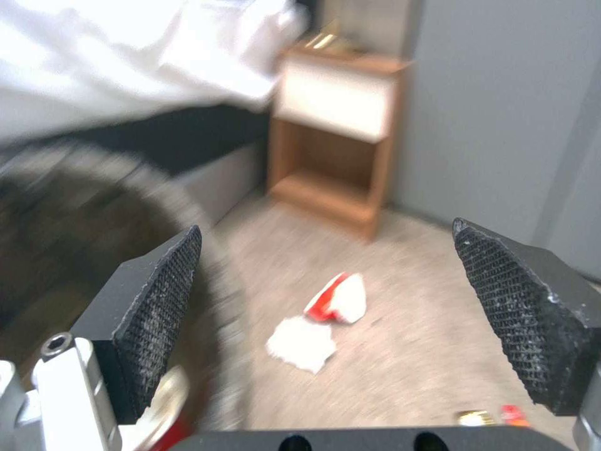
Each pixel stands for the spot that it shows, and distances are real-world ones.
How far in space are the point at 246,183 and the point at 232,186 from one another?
0.091 m

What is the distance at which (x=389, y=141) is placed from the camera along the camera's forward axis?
3.064 feet

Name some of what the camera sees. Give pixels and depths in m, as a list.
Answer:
- tissue (300,342): 0.665 m

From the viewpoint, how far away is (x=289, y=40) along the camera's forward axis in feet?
3.325

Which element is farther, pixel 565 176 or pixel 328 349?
pixel 565 176

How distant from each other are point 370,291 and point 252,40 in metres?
0.633

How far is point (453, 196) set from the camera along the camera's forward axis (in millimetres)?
1140

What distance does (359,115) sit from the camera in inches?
35.82

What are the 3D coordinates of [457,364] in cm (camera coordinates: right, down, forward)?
(33.8, 22.7, 66.3)

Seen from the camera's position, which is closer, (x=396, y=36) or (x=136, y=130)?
(x=136, y=130)

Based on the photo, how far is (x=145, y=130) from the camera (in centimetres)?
66.3

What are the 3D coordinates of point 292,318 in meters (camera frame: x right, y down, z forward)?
(-0.024, 0.164, 0.722)

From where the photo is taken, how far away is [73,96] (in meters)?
0.524

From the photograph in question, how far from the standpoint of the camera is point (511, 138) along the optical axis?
1.000 m

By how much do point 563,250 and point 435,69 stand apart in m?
0.633

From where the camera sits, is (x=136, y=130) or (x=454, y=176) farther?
(x=454, y=176)

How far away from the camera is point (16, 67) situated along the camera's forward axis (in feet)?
1.449

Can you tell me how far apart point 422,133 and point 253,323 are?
810 millimetres
